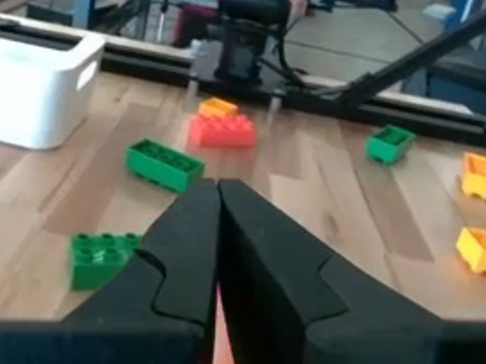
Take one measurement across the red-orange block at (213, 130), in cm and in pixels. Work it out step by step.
True span: about 6.7 cm
Opposite edges: (189, 130), (253, 130)
Apparent span = 253 - 189 = 64 px
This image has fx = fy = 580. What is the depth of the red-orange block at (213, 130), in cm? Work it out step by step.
Depth = focal length * true span / apparent span = 580 * 6.7 / 64 = 60.7 cm
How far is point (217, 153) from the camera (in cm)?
58.6
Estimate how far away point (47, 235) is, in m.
0.410
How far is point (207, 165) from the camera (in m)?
0.556
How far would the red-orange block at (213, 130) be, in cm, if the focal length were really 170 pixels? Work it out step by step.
Depth = focal length * true span / apparent span = 170 * 6.7 / 64 = 17.8 cm
